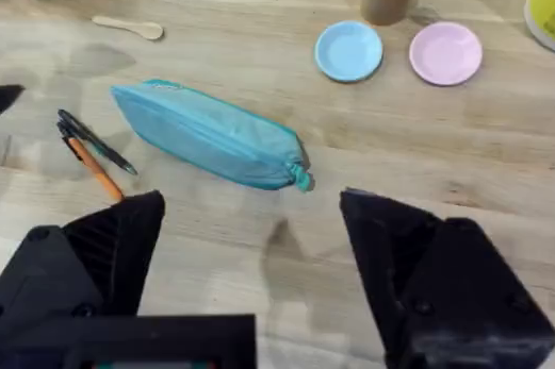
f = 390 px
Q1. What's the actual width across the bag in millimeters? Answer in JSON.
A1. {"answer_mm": 81}

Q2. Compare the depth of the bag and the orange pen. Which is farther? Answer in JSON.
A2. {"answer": "orange pen"}

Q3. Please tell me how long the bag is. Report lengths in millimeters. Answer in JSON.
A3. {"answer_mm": 228}

